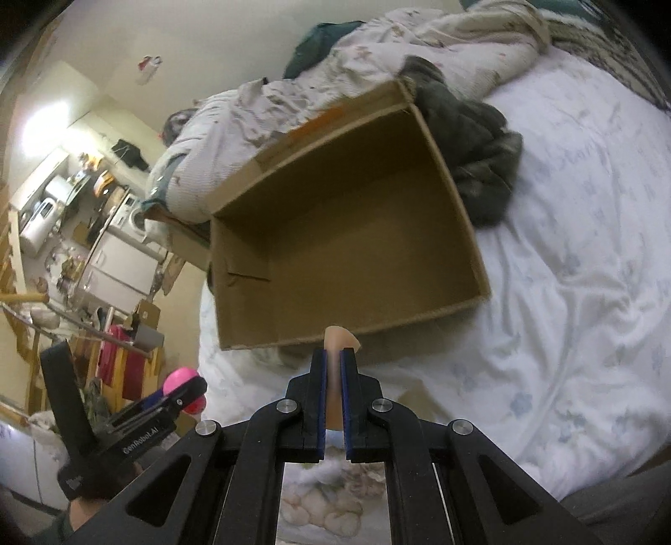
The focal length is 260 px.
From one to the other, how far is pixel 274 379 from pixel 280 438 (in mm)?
277

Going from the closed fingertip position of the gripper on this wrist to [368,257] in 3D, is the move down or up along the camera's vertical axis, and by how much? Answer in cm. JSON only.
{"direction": "up", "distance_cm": 7.7}

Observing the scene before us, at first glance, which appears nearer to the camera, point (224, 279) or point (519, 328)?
point (519, 328)

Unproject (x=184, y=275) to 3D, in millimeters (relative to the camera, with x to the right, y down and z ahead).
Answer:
(-1250, -128, 1917)

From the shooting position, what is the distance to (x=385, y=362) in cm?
25.5

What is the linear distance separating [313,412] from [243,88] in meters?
1.020

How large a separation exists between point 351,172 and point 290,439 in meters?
0.288

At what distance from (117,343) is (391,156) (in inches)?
65.55

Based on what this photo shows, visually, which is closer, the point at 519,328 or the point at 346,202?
the point at 519,328

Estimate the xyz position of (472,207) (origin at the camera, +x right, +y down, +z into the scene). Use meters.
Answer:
(0.155, -0.093, 0.248)

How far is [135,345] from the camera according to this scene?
142.1 centimetres

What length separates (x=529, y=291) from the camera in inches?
8.03

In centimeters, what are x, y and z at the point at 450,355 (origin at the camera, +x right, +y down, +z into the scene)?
(11.3, 6.3, 22.6)

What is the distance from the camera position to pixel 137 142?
88.81 inches

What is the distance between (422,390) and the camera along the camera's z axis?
0.730ft

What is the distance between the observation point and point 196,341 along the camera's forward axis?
55.96 inches

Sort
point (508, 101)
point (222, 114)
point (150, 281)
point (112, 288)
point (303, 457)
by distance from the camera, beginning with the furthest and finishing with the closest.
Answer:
point (150, 281)
point (112, 288)
point (222, 114)
point (508, 101)
point (303, 457)

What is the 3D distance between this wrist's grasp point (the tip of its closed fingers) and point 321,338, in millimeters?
91

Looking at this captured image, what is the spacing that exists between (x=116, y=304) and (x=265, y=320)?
2.504 metres

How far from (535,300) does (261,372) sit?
34.9 cm

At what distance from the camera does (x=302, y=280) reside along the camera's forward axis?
35.6 cm

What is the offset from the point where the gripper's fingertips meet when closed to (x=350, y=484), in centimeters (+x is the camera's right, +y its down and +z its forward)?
(1.4, 14.0, 5.8)

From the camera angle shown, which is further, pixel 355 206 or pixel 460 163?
pixel 355 206

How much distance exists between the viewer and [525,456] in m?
0.144

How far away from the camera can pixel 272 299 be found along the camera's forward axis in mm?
381

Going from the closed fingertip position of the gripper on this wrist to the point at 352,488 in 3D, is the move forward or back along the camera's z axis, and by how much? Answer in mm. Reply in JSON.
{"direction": "forward", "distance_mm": 54}

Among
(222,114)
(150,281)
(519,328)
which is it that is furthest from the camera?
(150,281)
